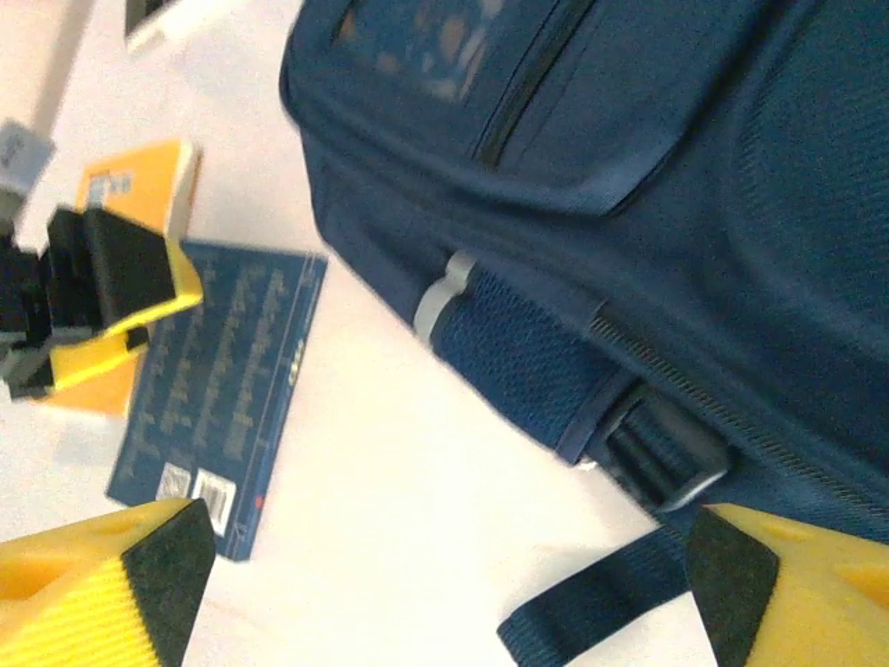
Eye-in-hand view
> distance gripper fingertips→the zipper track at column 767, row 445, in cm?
8.5 centimeters
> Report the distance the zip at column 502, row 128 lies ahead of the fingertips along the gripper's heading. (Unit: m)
0.102 meters
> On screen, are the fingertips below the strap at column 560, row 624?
no
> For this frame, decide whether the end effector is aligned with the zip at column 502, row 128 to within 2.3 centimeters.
no
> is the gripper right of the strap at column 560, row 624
no
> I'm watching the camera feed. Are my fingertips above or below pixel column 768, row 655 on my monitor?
above
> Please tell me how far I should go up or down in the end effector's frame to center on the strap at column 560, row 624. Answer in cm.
11.7 centimeters down
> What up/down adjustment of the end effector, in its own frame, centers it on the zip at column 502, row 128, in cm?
5.5 centimeters up
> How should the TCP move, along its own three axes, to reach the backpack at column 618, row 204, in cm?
4.6 centimeters right / 3.8 centimeters up / 7.8 centimeters forward
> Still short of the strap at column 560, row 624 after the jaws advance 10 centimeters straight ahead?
no
